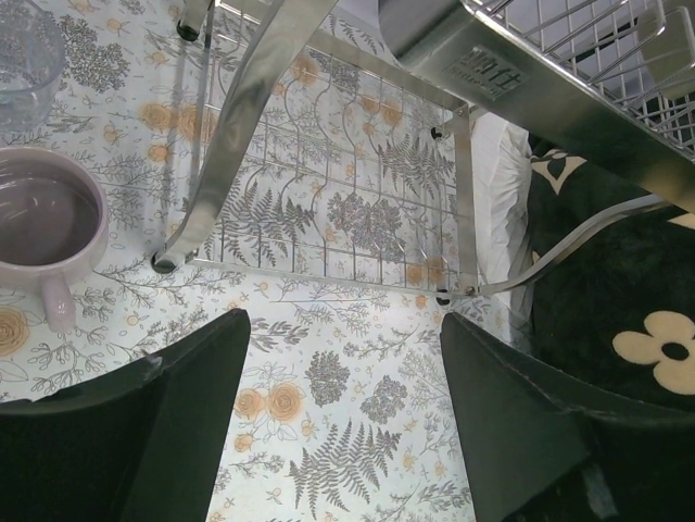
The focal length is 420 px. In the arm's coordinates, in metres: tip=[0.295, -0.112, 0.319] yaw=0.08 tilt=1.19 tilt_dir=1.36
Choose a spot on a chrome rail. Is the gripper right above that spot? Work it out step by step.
Chrome rail: pixel (290, 22)
Where the gripper would land: (157, 345)
Gap right in the image ≈ -0.017 m (as if seen from straight overhead; perspective puts the point's pixel right of the landing spot)
Gap up in the image ≈ 0.126 m
Image right, in the arm's axes = (cos(yaw), sin(yaw)) = (cos(0.08), sin(0.08)) = (0.997, 0.080)
Image up, in the arm's axes = (-sin(yaw), cos(yaw)) = (-0.080, 0.997)
Move = gap right * image right + gap up * image up = -0.017 * (0.997, 0.080) + 0.126 * (-0.080, 0.997) = (-0.027, 0.124) m
Goal = tip + move = (0.295, -0.112) + (-0.027, 0.124) = (0.268, 0.012) m
Length of the move = sqrt((-0.027)^2 + 0.124^2) = 0.127 m
Lined up (within 0.02 m)? 0.127 >= 0.02, so no
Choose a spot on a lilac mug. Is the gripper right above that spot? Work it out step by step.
Lilac mug: pixel (54, 214)
Where the gripper would land: (157, 345)
Gap right in the image ≈ -0.095 m
Gap up in the image ≈ 0.110 m
Image right, in the arm's axes = (cos(yaw), sin(yaw)) = (cos(0.08), sin(0.08)) = (0.997, 0.080)
Image up, in the arm's axes = (-sin(yaw), cos(yaw)) = (-0.080, 0.997)
Move = gap right * image right + gap up * image up = -0.095 * (0.997, 0.080) + 0.110 * (-0.080, 0.997) = (-0.104, 0.102) m
Goal = tip + move = (0.295, -0.112) + (-0.104, 0.102) = (0.191, -0.010) m
Length of the move = sqrt((-0.104)^2 + 0.102^2) = 0.146 m
Lined up (within 0.02 m)? 0.146 >= 0.02, so no
